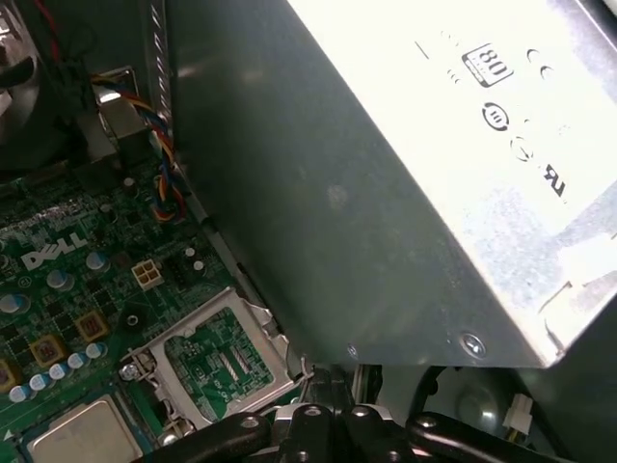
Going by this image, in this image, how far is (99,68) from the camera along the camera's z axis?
0.506ft

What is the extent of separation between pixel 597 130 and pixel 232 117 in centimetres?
9.5

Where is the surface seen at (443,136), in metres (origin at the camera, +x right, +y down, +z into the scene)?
(0.025, -0.018, 0.070)

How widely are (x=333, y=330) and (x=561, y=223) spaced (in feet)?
0.272

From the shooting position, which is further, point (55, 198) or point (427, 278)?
point (55, 198)

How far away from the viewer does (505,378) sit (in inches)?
8.68

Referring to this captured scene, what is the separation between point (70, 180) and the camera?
0.181m

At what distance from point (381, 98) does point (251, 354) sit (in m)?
0.144

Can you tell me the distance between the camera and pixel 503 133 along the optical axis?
0.074m

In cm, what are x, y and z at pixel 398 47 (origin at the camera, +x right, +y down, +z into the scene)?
(1.8, -3.7, 7.4)

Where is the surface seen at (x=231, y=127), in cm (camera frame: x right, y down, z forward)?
(-2.5, -3.5, 12.3)

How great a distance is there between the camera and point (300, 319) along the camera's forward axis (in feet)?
0.534

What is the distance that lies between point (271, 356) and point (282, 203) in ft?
0.308

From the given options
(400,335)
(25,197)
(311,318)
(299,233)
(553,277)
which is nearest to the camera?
(553,277)

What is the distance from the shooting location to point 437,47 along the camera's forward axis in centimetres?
7.6

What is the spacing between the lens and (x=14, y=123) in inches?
4.77

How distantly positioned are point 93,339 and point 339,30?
15.3 cm

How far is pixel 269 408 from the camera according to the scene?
174 mm

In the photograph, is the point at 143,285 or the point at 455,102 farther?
the point at 143,285

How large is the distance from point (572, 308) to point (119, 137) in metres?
0.176

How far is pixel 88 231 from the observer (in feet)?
0.581

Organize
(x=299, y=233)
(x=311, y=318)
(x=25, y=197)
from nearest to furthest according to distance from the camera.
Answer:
(x=299, y=233)
(x=311, y=318)
(x=25, y=197)
